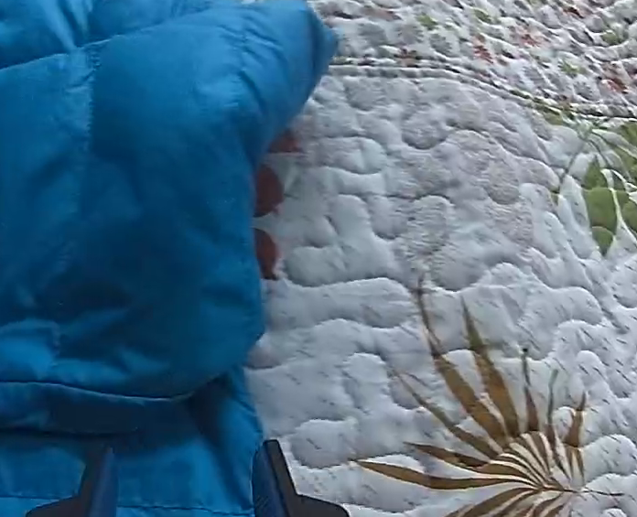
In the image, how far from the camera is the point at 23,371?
15.3cm

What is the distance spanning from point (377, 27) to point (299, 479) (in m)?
0.204

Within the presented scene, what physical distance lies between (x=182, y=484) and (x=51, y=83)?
0.509 feet

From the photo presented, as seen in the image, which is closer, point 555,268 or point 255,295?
point 255,295

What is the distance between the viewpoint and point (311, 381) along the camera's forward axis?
179 mm

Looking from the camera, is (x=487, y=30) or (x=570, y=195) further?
(x=487, y=30)

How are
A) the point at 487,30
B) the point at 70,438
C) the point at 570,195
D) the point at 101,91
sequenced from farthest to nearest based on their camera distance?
the point at 487,30
the point at 570,195
the point at 101,91
the point at 70,438

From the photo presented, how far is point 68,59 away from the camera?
0.654 ft

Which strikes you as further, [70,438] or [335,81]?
[335,81]

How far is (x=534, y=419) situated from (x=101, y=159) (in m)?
0.170

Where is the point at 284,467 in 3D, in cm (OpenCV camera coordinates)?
(-0.6, 3.9, 10.3)

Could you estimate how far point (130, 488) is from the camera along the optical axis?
0.143m

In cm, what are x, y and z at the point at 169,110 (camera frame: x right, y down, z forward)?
(-4.4, -4.6, 16.5)

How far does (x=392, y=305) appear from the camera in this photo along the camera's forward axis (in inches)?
7.67

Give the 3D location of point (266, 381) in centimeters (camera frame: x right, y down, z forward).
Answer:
(-1.6, 3.9, 17.8)

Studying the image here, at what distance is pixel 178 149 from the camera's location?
15.9 centimetres

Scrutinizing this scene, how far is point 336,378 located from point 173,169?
83 mm

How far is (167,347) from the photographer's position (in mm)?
150

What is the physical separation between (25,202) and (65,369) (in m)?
0.064

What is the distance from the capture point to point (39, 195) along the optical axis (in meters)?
0.175

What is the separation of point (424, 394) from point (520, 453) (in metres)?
0.040

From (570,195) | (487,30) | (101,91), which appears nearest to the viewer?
(101,91)

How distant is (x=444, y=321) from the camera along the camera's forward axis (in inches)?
7.61
